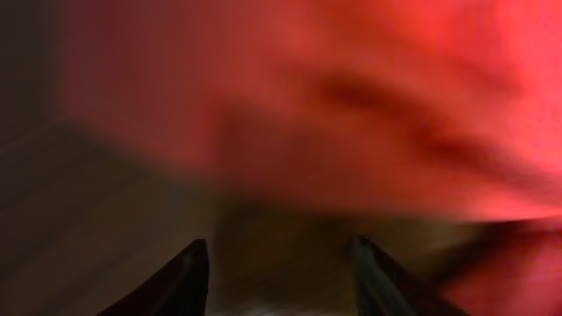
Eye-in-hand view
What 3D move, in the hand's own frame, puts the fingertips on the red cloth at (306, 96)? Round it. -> Right: 1 cm, up: 5 cm, forward: 3 cm
